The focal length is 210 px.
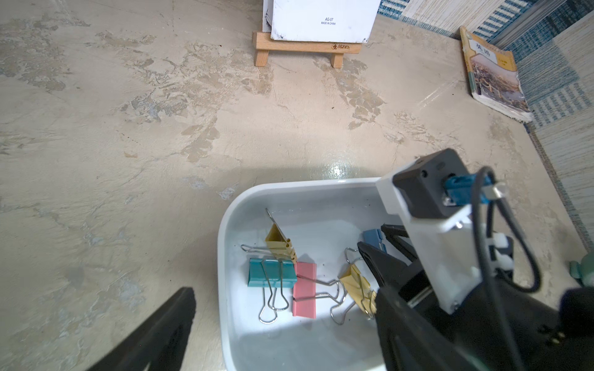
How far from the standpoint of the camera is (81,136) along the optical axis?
0.794 feet

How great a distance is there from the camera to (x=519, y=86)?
56.9 centimetres

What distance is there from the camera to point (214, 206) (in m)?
0.257

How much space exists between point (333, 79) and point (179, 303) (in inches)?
15.96

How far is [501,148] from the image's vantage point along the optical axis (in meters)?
0.477

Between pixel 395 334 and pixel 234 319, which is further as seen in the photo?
pixel 234 319

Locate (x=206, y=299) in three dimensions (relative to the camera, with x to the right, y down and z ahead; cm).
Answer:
(-8.5, 11.9, 22.0)

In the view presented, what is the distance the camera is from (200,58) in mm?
325

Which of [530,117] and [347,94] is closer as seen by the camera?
[347,94]

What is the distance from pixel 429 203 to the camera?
0.400 feet

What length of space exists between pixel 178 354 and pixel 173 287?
0.164 m

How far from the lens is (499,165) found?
0.452 metres

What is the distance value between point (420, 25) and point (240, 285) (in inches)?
30.16

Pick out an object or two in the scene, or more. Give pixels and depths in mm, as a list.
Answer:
- white storage box [225,231]: 176 mm

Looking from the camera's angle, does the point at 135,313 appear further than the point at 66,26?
No

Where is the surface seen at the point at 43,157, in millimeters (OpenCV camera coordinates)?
(-265, -23, 225)

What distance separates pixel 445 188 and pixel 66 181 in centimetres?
34.6

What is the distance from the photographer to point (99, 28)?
11.61 inches
